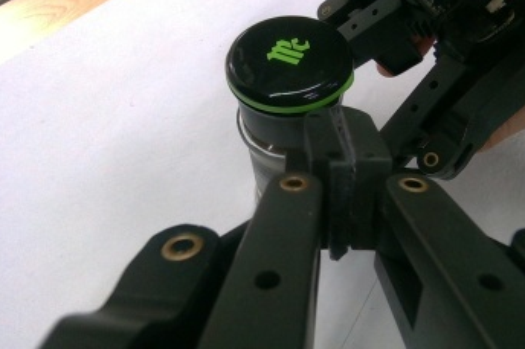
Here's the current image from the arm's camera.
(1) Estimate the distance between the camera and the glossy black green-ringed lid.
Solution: approx. 10.2 centimeters
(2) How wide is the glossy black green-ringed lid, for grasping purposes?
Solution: approx. 3.9 centimeters
